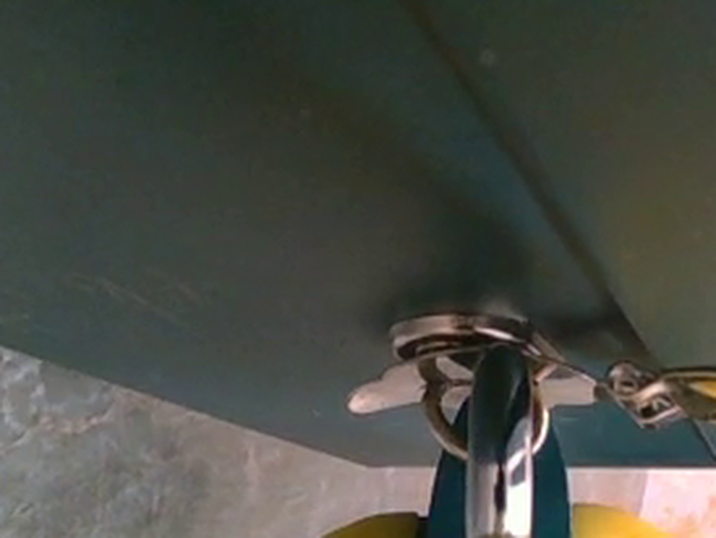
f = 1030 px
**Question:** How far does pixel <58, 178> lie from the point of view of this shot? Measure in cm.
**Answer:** 8 centimeters

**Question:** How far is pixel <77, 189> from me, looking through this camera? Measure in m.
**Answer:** 0.08 meters

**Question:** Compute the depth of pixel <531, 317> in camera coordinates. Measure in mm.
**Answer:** 83 millimeters

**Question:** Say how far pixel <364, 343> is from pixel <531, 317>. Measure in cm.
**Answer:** 2 centimeters

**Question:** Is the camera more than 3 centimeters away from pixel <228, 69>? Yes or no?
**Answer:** yes

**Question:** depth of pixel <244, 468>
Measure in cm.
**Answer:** 19 centimeters

